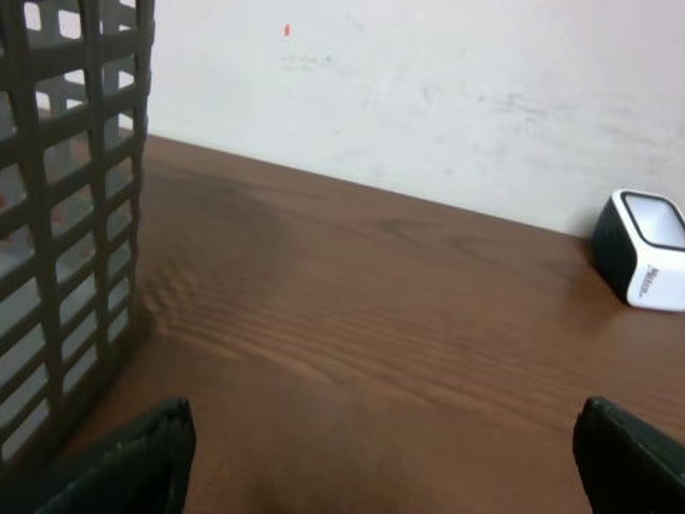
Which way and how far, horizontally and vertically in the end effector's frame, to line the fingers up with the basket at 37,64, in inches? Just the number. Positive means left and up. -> [4.2, 2.5]
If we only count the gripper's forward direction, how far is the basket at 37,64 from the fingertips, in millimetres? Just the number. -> 83
